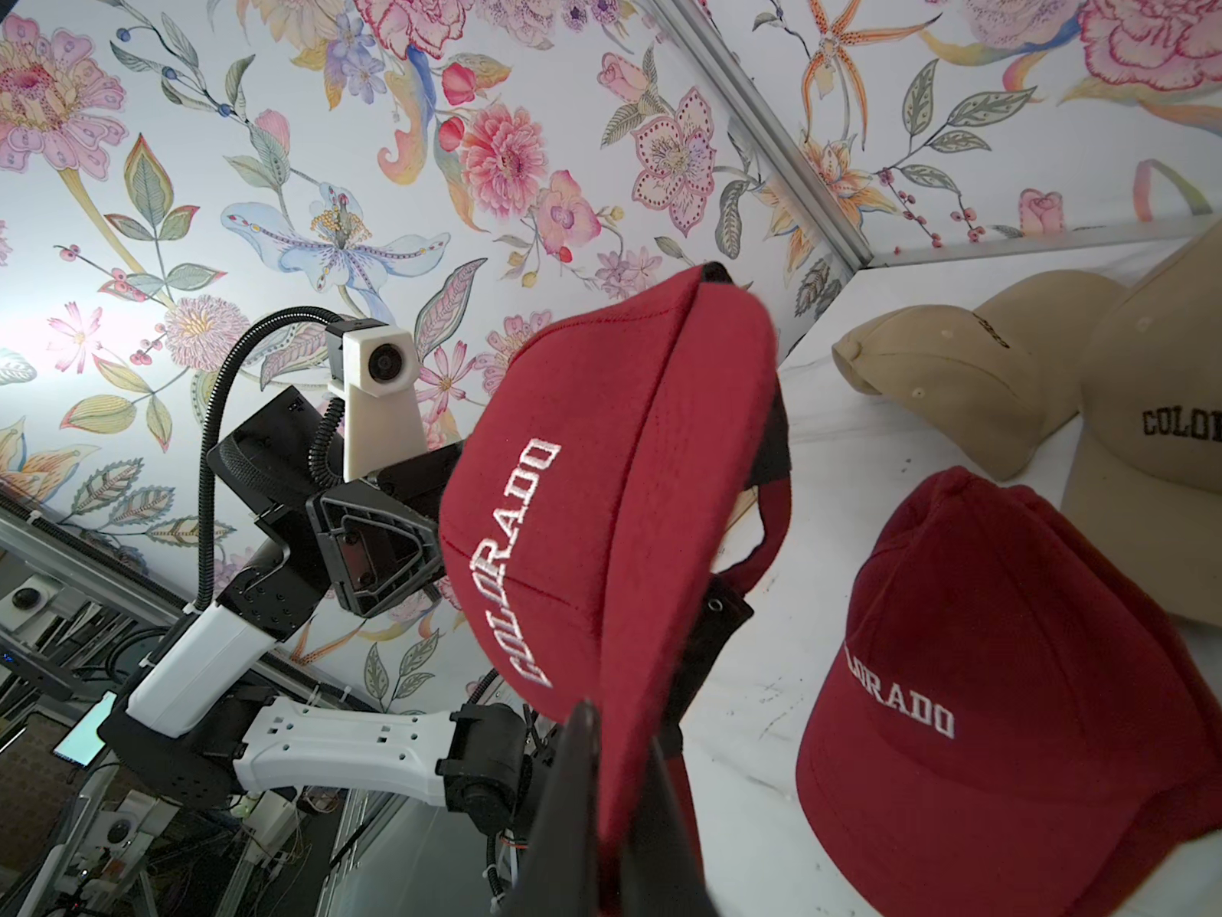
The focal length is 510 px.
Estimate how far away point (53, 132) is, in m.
0.584
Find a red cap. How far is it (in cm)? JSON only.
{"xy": [1007, 716], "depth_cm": 25.1}
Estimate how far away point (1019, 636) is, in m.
0.250
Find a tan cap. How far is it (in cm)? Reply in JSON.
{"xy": [1211, 489], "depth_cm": 29.3}
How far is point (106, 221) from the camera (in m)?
0.613
